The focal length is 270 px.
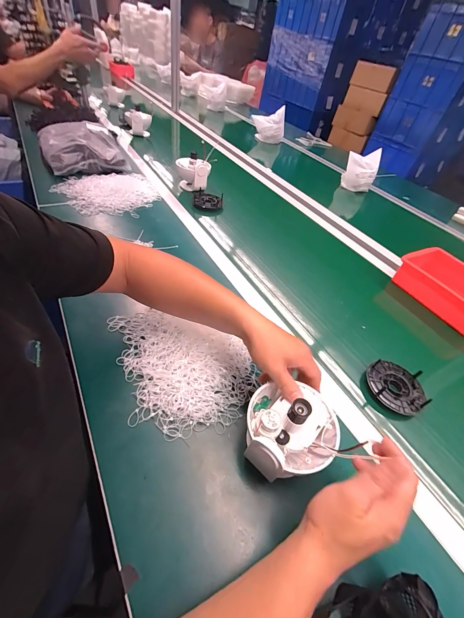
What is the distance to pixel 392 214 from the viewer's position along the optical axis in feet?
4.06

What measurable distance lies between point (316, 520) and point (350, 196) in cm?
127.8

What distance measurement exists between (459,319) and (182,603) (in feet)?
2.37

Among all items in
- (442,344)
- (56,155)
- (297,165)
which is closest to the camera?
(442,344)

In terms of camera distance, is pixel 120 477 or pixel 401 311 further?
pixel 401 311

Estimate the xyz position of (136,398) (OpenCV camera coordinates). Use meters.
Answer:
(-0.144, 0.135, 0.408)

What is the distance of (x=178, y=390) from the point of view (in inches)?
16.19

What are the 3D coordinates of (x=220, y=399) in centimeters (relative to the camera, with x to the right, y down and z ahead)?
(-1.8, 14.2, 42.0)

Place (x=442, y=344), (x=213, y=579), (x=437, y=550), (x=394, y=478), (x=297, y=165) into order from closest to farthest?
(x=394, y=478) < (x=213, y=579) < (x=437, y=550) < (x=442, y=344) < (x=297, y=165)

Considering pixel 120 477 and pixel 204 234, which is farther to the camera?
pixel 204 234

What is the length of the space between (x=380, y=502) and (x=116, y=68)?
2.96m

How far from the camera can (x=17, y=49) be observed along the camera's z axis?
182.7cm

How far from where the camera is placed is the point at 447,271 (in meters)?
0.73

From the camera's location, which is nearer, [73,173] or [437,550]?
[437,550]

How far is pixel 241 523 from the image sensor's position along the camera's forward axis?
0.33 m

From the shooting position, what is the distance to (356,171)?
3.728 feet

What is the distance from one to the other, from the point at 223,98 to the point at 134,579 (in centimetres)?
234.0

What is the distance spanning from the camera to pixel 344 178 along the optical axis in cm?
118.0

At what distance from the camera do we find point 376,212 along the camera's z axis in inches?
50.68

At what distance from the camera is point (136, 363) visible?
43.9 centimetres

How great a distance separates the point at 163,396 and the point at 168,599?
0.21 m

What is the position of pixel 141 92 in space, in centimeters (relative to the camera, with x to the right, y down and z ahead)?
(-65.0, -155.2, 193.2)

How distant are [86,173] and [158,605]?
1.04 metres
